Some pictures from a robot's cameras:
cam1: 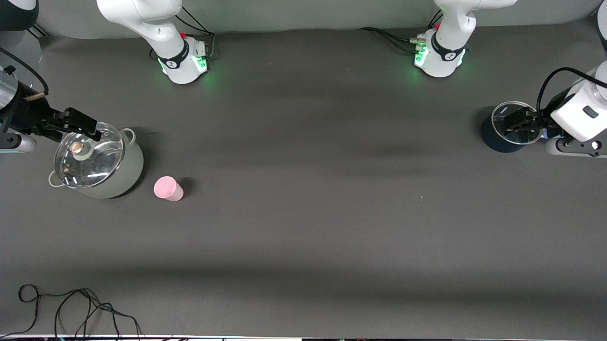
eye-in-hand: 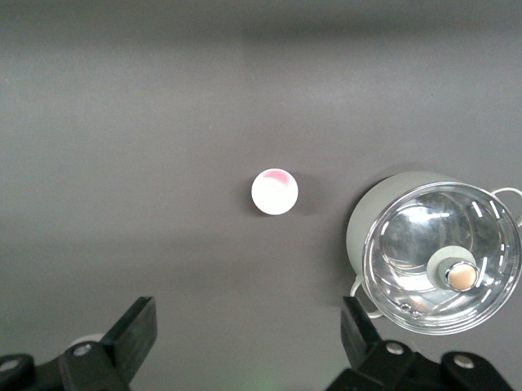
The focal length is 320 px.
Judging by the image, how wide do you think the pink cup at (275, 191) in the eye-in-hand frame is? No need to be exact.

~3 inches

